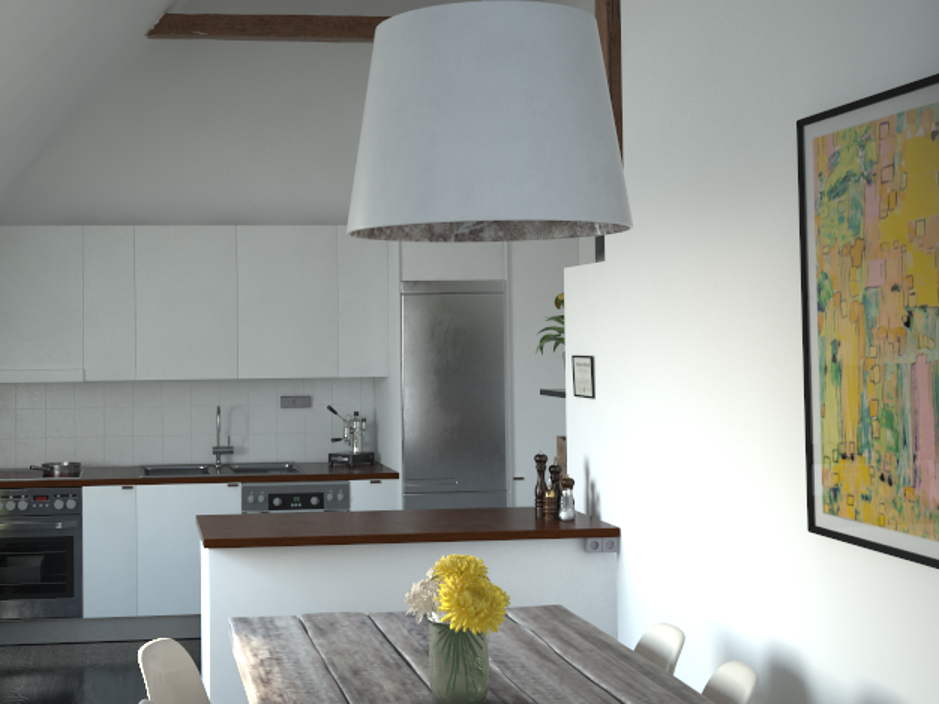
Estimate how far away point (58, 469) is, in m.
7.774
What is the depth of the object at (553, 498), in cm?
563.3
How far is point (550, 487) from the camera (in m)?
5.689
